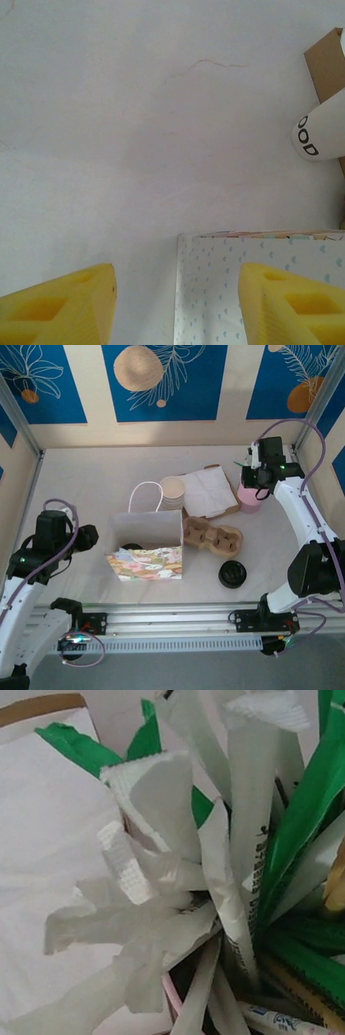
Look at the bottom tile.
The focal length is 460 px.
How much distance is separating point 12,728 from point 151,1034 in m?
0.202

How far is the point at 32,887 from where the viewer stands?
0.872 ft

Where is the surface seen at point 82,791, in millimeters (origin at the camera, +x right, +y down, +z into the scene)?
(-53, -42, 275)

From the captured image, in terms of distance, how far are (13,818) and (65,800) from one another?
33 mm

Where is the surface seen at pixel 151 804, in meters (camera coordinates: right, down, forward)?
(-0.004, -0.010, 0.080)

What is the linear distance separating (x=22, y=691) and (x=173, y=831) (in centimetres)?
30.9

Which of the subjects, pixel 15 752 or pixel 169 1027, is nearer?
pixel 169 1027

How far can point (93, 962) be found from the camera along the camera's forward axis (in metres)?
0.256

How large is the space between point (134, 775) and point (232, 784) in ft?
0.103

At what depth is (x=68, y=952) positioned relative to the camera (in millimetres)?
257

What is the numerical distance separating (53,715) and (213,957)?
0.211 metres

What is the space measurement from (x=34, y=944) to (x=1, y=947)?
19 mm

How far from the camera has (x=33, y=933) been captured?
0.852 ft

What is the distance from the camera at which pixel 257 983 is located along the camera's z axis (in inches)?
5.41

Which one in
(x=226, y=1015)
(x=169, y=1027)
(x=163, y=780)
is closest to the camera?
(x=163, y=780)

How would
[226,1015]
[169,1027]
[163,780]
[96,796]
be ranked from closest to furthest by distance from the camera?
1. [163,780]
2. [226,1015]
3. [169,1027]
4. [96,796]

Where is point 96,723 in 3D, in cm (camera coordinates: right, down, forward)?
(-5.5, -10.0, 34.1)

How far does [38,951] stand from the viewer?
25.7 cm

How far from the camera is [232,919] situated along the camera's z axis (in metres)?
0.108

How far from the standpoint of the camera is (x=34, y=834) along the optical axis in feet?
0.894

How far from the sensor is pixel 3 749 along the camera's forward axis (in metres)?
0.286

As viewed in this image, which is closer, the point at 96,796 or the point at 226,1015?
the point at 226,1015
